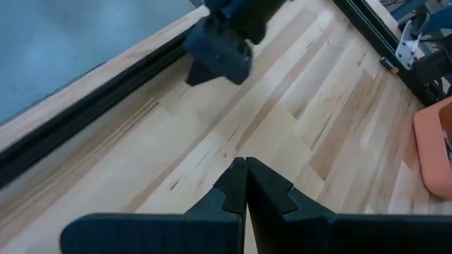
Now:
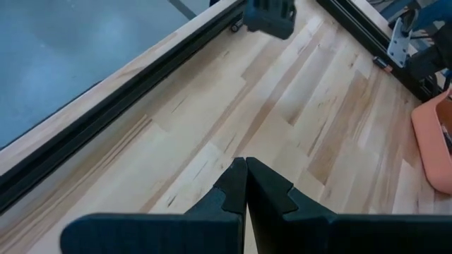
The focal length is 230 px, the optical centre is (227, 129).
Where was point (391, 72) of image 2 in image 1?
[397, 74]
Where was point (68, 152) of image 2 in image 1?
[74, 129]
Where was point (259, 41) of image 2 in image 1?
[269, 32]
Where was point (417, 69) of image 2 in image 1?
[423, 73]
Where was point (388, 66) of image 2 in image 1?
[394, 68]
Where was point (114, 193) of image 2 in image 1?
[117, 173]
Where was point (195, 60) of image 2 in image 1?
hidden
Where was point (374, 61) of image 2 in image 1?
[381, 61]
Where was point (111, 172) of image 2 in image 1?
[116, 152]
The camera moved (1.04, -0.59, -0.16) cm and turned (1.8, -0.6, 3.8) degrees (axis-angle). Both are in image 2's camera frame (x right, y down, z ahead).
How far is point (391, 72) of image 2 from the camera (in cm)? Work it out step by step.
Same point in image 1: (397, 74)
Lens distortion: small
Without the rotation = (397, 74) rotated by (-1.8, 0.6, -3.8) degrees = (396, 70)
Parallax in x = 396 - 391 = 5 px, too small to triangulate
Depth ≈ 53.3 cm
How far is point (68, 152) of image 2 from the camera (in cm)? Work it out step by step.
Same point in image 1: (74, 129)
Lens distortion: small
Without the rotation = (74, 129) rotated by (-1.8, 0.6, -3.8) degrees = (78, 146)
Parallax in x = 78 - 68 = 10 px
Pixels from centre = 78 - 227 = -149 px
Depth = (focal length · move right - pixels from centre · move ahead) / parallax = (230 · 1.04 - (-149) · (-0.16)) / 10 = (239.2 - 23.84) / 10 = 215.36 / 10 = 21.5 cm
